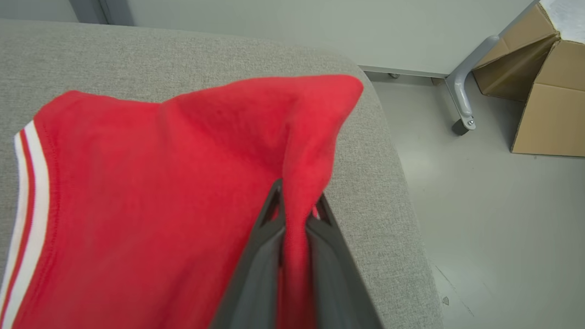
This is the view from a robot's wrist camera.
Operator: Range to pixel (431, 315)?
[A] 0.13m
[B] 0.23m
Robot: B
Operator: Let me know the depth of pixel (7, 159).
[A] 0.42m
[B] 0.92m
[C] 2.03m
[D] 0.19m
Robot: D
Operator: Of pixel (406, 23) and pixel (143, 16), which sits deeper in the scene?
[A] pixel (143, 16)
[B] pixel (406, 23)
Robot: B
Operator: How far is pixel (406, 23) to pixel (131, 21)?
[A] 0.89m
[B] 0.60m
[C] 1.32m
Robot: B
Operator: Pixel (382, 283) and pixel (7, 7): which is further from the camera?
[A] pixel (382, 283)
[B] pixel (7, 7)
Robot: B
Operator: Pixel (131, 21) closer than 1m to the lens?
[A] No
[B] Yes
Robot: B
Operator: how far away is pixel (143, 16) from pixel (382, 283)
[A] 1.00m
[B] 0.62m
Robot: B
